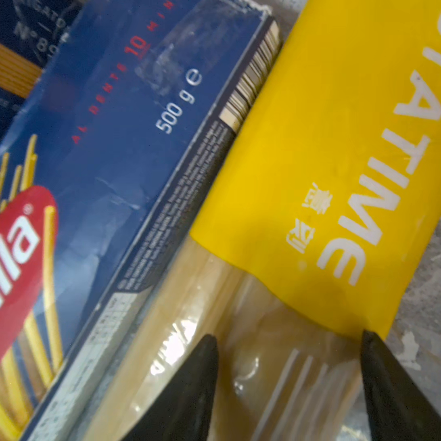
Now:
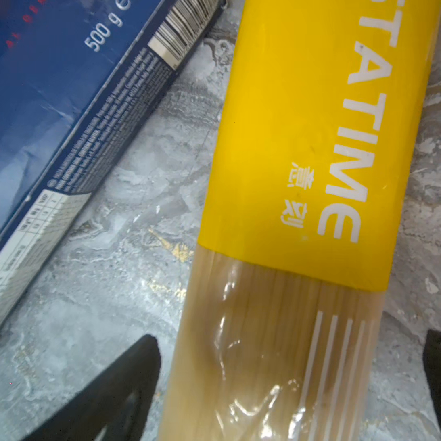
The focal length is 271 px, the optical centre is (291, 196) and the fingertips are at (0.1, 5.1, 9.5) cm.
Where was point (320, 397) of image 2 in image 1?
out of view
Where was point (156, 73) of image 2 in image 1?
[225, 144]
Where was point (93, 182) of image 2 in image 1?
[157, 274]
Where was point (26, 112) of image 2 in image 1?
[96, 210]
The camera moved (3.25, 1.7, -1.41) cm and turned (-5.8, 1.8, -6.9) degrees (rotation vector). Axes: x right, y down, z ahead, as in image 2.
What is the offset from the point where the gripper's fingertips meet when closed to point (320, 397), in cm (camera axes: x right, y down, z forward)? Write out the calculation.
Same point in image 1: out of view, so can't triangulate
Estimated depth ≈ 9.7 cm
Right of the camera ≈ 1.1 cm
Down from the camera ≈ 6.7 cm
From the fingertips = (right, down, depth) − fingertips = (1.1, 6.7, 9.7) − (0.1, 5.1, 9.5) = (1.0, 1.6, 0.2) cm
Would closing now pinch that exact spot? maybe
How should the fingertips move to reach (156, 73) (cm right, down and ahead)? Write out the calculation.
Same point in image 1: (225, 144)
Lens distortion: small
Corrected for the turn = (225, 144) rotated by (5.8, -1.8, 6.9) degrees = (223, 106)
Disparity in x = 223 − 156 = 67 px
Pixels from centre = 223 − 291 = -68 px
Depth = (focal length × move right − pixels from centre × move ahead) / disparity = (271 × 3.25 − (-68) × (-1.41)) / 67 = (880.75 − 95.88) / 67 = 784.87 / 67 = 11.7 cm
Right of the camera ≈ -5.8 cm
Down from the camera ≈ -4.9 cm
From the fingertips = (right, down, depth) − fingertips = (-5.8, -4.9, 11.7) − (0.1, 5.1, 9.5) = (-5.9, -10.0, 2.2) cm
Would closing now pinch that exact spot? no
